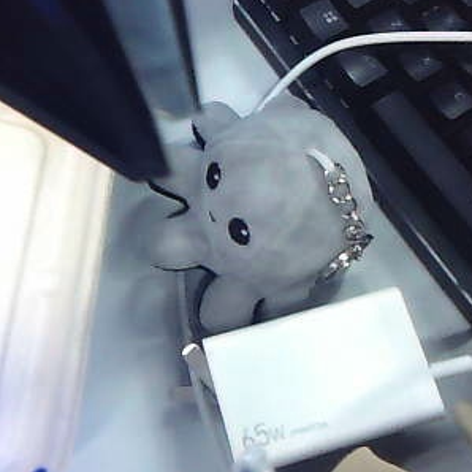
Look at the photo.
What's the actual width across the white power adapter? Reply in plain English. To grasp the white power adapter, the gripper must open about 4.2 cm.
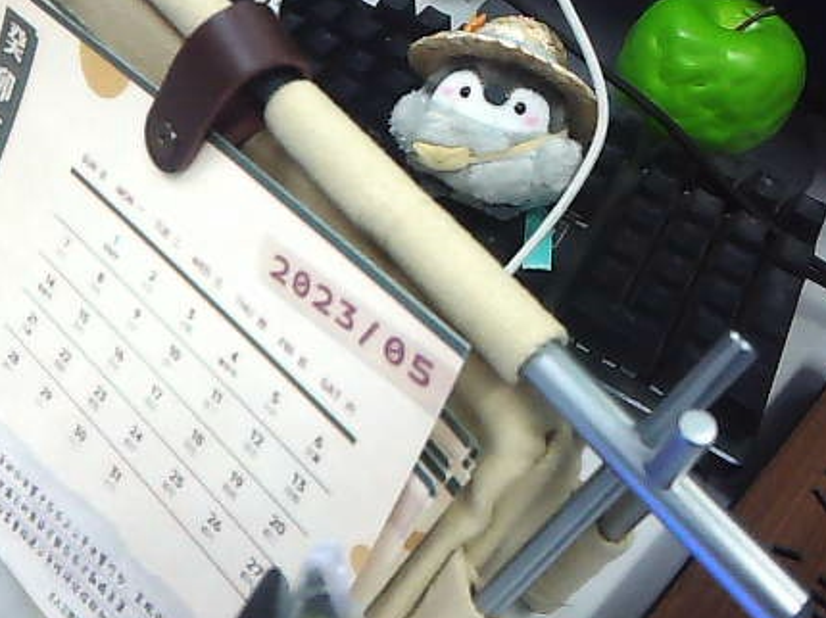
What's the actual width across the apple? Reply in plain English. To grasp the apple, the gripper must open about 7.7 cm.
